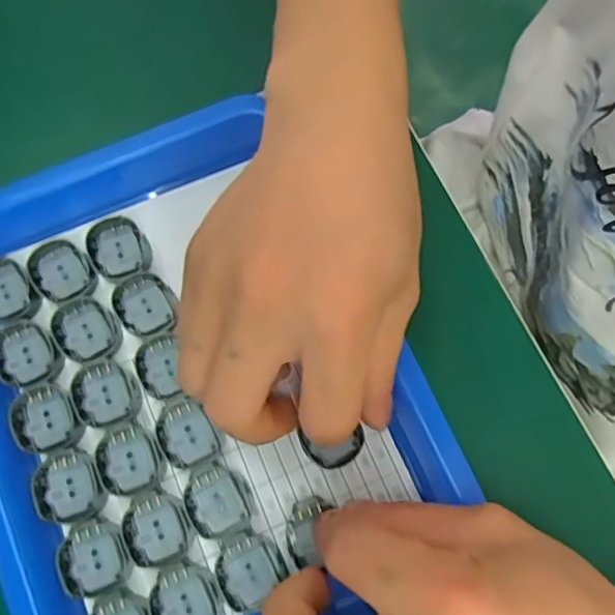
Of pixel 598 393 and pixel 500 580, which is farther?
pixel 598 393

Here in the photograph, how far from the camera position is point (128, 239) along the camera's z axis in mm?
271

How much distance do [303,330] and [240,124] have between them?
5.11 inches

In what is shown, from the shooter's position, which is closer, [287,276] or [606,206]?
[287,276]

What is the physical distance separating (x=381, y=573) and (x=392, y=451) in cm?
7.9

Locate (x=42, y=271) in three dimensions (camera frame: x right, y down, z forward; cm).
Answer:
(-11.7, -1.6, 26.7)

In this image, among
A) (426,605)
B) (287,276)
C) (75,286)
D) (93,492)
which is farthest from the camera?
(75,286)

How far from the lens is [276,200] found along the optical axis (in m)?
0.196

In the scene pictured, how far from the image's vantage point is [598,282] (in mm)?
267

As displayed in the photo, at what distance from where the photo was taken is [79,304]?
0.859ft

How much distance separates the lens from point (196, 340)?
0.211m

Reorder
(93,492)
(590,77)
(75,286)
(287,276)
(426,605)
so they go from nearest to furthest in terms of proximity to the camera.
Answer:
(426,605) → (287,276) → (93,492) → (75,286) → (590,77)

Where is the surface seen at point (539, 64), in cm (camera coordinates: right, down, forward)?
(12.6, -13.1, 32.7)

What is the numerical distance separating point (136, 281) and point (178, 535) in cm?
10.8

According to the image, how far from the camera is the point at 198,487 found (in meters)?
0.244

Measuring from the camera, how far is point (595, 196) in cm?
25.2

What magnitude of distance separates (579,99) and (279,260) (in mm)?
209

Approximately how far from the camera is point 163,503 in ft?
0.796

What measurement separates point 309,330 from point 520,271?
0.199 m

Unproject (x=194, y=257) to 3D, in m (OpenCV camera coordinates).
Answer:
(-0.041, -0.018, 0.221)

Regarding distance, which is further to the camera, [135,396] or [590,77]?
[590,77]

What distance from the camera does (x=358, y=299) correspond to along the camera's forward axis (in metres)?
0.186

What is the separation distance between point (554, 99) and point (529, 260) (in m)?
0.085
